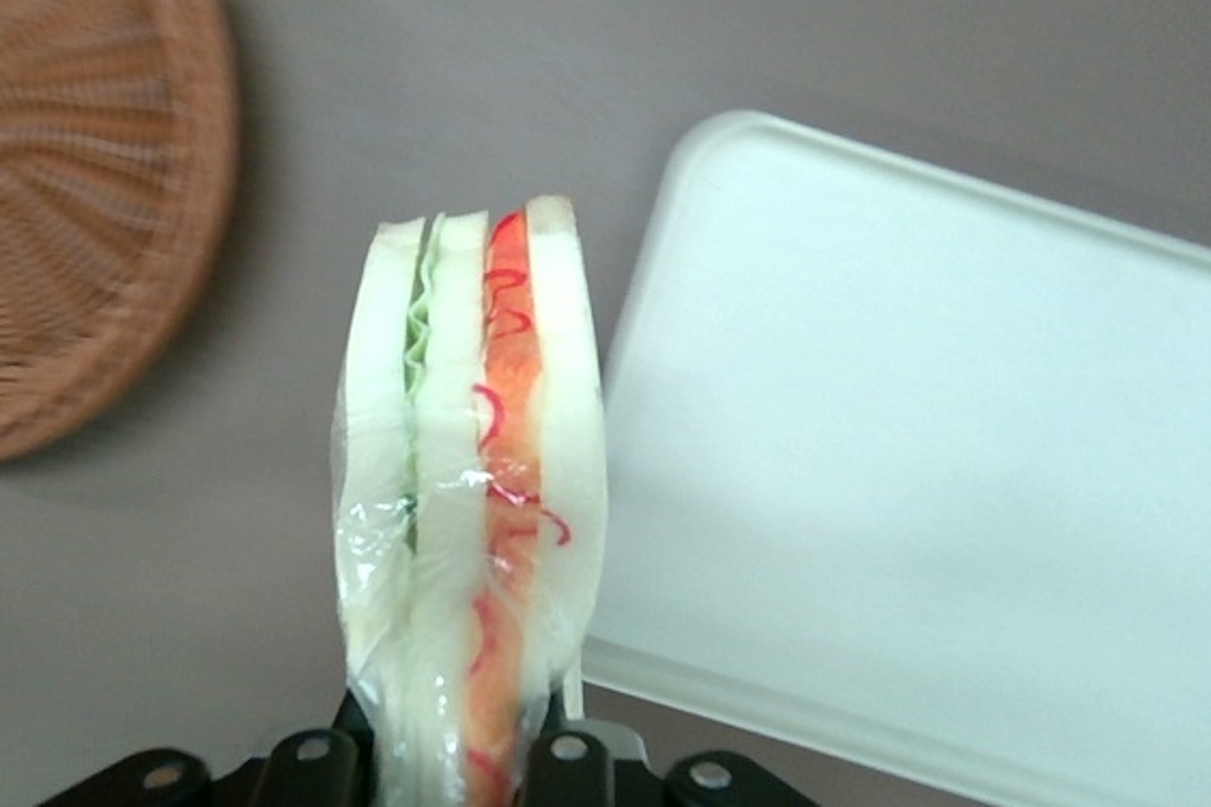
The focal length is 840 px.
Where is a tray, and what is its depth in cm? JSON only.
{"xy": [908, 489], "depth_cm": 37.9}
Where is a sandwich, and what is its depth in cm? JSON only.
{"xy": [474, 534], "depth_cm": 13.9}
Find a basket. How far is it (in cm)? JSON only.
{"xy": [7, 164], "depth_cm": 36.5}
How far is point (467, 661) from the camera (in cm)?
12.8
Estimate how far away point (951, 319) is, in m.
0.37
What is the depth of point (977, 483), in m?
0.38
